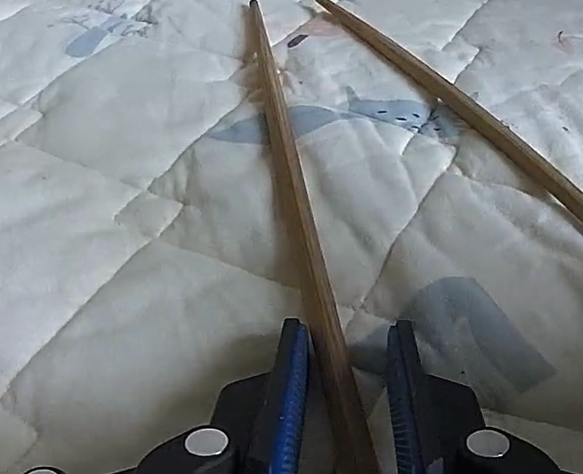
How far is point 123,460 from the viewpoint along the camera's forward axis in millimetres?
108

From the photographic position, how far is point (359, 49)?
0.732 feet

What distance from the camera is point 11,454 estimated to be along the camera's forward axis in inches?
4.18

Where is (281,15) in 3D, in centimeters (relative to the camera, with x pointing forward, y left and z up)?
(24.4, 0.6, 10.4)

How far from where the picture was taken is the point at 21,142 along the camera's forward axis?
0.576 feet

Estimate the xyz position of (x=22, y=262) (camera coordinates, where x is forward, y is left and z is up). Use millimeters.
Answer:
(142, 76, -8)

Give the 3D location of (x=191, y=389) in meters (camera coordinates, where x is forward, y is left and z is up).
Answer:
(0.121, 0.023, -0.035)

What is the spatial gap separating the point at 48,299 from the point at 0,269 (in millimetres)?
20

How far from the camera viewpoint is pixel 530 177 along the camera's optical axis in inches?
6.78

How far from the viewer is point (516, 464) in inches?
2.79

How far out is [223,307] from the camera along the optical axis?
0.450 ft

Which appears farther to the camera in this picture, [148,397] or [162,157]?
[162,157]

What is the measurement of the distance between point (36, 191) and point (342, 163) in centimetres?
9.9

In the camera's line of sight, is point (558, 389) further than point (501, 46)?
No

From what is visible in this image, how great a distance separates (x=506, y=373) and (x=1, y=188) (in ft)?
0.519

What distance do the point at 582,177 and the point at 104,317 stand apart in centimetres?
16.0

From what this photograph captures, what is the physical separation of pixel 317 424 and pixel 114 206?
87 millimetres

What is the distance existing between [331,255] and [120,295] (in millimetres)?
58

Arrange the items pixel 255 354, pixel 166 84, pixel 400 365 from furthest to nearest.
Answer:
pixel 166 84, pixel 255 354, pixel 400 365

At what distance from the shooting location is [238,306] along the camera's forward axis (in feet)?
0.450

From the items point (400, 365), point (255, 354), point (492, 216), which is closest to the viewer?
point (400, 365)

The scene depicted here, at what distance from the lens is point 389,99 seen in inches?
7.85

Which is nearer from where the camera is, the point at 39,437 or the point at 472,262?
the point at 39,437
